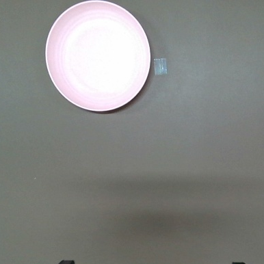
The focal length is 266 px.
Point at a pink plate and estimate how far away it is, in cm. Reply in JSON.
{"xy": [98, 55], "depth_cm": 50.3}
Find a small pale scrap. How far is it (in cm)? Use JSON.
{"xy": [161, 67], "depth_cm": 51.3}
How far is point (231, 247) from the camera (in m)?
0.57
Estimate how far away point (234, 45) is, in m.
0.50
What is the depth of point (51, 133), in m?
0.53
